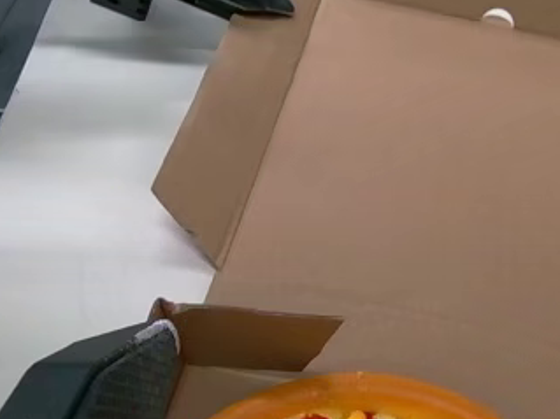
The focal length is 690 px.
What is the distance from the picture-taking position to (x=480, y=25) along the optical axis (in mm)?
417

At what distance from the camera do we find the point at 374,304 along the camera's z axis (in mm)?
290

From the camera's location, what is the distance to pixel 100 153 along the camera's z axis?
1.138 ft

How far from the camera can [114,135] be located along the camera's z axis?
1.164ft

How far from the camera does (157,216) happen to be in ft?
1.054

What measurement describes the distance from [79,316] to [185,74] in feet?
0.504

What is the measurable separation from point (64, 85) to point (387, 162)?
17.3 cm

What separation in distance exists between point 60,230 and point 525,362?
0.690ft

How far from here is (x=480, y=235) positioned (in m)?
0.314

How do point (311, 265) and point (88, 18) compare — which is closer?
point (311, 265)

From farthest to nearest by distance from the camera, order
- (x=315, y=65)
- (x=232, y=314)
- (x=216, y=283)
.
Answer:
(x=315, y=65), (x=216, y=283), (x=232, y=314)

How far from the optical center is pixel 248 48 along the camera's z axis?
14.51 inches

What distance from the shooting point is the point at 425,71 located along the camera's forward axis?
0.388 metres

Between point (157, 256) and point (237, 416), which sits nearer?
point (237, 416)

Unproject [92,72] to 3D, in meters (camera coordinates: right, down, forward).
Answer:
(-0.098, -0.071, 0.385)

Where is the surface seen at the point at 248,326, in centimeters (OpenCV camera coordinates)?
(-1.1, 4.2, 24.4)

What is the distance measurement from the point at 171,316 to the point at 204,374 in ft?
0.117

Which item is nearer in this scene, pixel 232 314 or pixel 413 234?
pixel 232 314

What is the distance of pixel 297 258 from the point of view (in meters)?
0.305

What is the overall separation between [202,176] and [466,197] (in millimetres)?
125

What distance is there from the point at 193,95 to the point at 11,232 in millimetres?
116

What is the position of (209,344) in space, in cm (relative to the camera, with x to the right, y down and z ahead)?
(-2.6, 5.0, 25.7)

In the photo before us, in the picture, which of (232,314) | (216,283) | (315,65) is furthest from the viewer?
(315,65)
